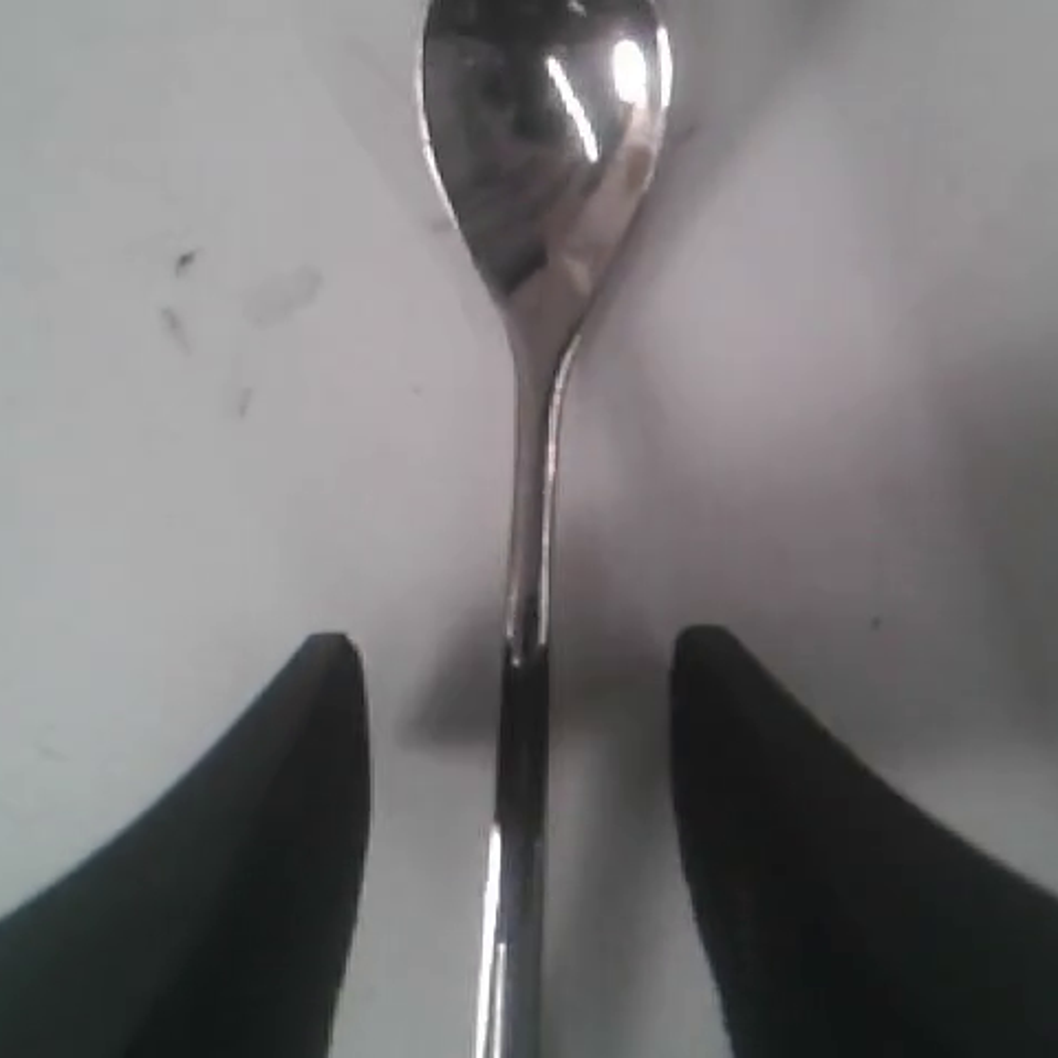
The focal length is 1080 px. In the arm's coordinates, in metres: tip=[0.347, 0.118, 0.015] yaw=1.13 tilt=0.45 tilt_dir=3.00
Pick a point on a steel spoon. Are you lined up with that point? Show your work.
Steel spoon: at (541, 201)
Where the gripper would land: (539, 758)
Gap right in the image ≈ 0.000 m
Gap up in the image ≈ 0.068 m
Image right, in the arm's axes = (cos(yaw), sin(yaw)) = (cos(1.13), sin(1.13)) = (0.427, 0.904)
Image up, in the arm's axes = (-sin(yaw), cos(yaw)) = (-0.904, 0.427)
Move = gap right · image right + gap up · image up = 0.000 · (0.427, 0.904) + 0.068 · (-0.904, 0.427) = (-0.061, 0.029) m
New position = tip + move = (0.347, 0.118) + (-0.061, 0.029) = (0.286, 0.147) m
Distance to move = √((-0.061)² + 0.029²) = 0.068 m
Lined up (within 0.02 m)? 0.068 ≥ 0.02, so no
